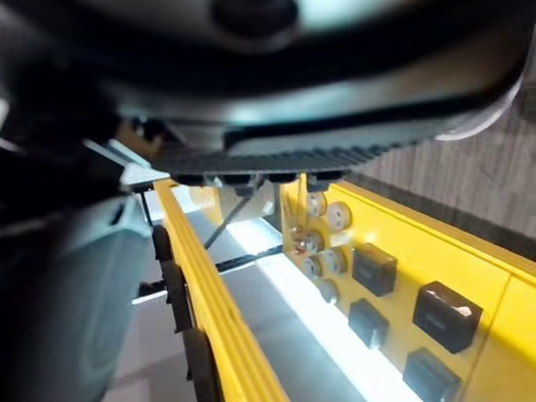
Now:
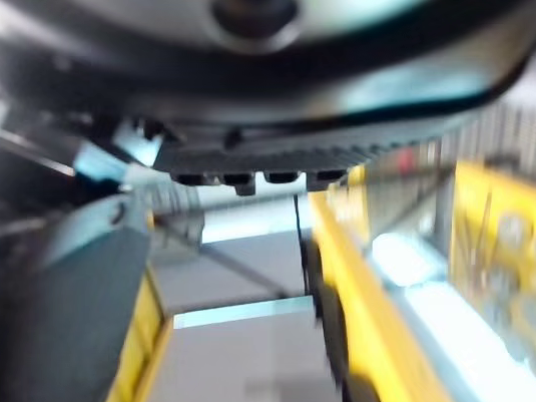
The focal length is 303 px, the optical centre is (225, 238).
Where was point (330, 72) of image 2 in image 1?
on the gripper
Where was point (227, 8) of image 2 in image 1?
on the gripper
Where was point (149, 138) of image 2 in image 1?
on the gripper
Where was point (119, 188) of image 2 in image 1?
on the gripper
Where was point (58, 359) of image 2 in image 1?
on the gripper
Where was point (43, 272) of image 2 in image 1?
on the gripper
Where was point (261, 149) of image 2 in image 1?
on the gripper
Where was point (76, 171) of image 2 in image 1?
moved
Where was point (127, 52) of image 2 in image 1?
on the gripper
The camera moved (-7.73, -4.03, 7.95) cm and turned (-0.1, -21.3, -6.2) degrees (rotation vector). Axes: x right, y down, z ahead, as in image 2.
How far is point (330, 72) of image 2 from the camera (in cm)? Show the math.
Match in image 1: it moves with the camera, so can't triangulate
Estimated depth ~ 4.5 cm
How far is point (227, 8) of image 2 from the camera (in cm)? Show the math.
Match in image 1: it moves with the camera, so can't triangulate
Estimated depth ~ 4.0 cm
